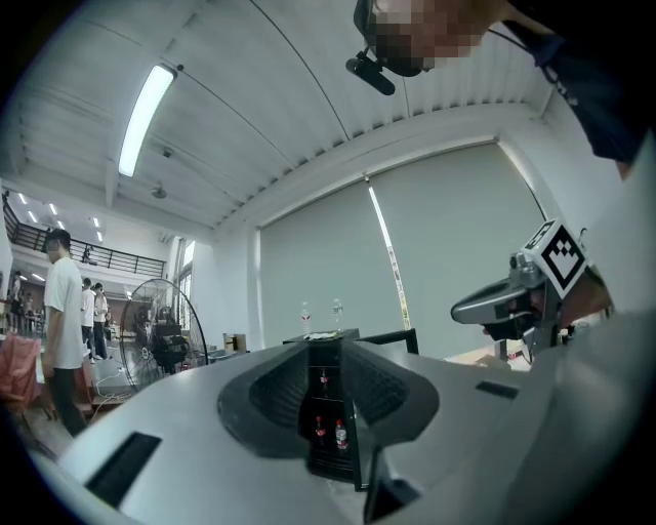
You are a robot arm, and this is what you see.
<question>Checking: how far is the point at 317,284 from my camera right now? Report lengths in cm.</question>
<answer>About 175.8 cm.</answer>
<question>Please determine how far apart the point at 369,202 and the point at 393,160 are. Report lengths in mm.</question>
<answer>About 565 mm.</answer>
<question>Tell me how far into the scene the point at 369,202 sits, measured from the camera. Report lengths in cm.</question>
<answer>About 163.7 cm.</answer>
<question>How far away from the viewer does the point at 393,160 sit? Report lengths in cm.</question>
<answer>About 146.2 cm.</answer>
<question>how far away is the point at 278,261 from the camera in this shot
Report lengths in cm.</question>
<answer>About 212.3 cm.</answer>
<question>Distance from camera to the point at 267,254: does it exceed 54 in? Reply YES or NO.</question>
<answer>YES.</answer>
